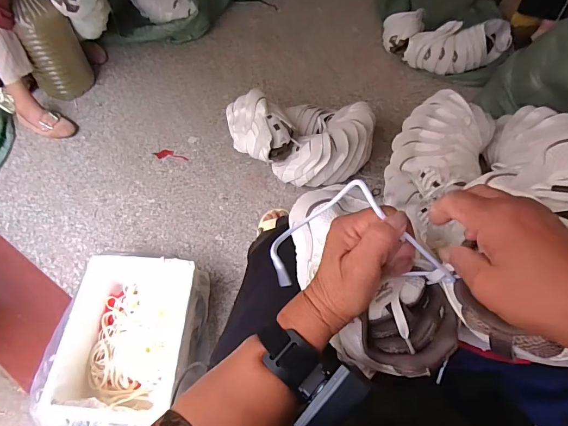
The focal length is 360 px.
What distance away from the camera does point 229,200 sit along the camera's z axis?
3.637ft

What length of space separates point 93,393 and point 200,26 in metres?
1.393

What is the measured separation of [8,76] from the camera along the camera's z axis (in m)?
1.091

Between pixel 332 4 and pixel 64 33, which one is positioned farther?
pixel 332 4

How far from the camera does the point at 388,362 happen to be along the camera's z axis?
1.084 ft

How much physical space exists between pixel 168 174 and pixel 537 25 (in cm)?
152.3

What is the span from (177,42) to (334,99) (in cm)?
73.5

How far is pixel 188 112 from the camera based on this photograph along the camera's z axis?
51.79 inches

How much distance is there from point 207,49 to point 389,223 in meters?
1.490

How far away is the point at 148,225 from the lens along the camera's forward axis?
3.451 feet

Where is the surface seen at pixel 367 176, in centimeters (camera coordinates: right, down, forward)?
(26.4, -11.4, 117.9)

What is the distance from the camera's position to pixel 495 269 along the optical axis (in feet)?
0.736

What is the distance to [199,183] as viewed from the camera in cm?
114.6

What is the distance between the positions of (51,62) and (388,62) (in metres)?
1.262

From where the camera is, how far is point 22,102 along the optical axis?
1163 mm

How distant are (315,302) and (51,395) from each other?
67.6 centimetres

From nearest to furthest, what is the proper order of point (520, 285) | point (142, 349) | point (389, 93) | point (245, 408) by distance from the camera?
point (520, 285)
point (245, 408)
point (142, 349)
point (389, 93)

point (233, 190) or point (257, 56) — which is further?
point (257, 56)

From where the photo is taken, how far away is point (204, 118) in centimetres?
129.7

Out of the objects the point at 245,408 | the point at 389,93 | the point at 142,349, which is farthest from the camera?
the point at 389,93

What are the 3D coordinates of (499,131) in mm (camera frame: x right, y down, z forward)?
(557, -209, 983)

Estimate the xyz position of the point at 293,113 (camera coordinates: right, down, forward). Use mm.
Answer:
(25, -306, 1127)
